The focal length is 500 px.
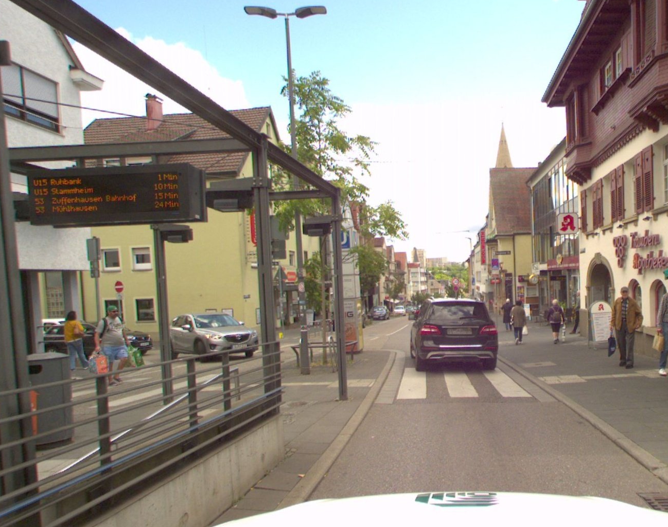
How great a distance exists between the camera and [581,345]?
14668mm

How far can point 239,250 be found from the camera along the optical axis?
28.7 metres

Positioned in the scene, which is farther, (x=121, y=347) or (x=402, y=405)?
(x=121, y=347)

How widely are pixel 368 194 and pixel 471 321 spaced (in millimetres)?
3503

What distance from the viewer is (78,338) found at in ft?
53.9

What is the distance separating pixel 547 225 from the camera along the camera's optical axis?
115ft

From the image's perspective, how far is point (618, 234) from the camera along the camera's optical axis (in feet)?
43.0

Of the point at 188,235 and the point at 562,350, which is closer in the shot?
the point at 188,235

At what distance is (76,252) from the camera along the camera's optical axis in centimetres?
1730

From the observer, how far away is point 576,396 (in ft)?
23.9

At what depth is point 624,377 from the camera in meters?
8.53

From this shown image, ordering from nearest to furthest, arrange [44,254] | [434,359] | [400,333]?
[434,359]
[44,254]
[400,333]

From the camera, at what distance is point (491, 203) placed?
49.8 m

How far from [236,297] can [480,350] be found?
19983 mm

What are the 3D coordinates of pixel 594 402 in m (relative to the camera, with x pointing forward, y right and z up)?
(6.76, 3.90, -2.06)

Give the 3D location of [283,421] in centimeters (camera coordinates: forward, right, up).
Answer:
(511, -46, -156)

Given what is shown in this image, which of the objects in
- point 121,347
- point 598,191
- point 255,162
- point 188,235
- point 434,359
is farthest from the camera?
point 598,191

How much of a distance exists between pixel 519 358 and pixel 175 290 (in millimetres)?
21397

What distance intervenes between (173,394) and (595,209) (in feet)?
51.2

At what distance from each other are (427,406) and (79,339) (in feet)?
40.9

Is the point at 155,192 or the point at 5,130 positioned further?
the point at 155,192

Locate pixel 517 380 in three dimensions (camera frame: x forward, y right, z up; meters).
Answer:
(9.49, 3.71, -2.35)

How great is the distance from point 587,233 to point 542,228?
28.6 m
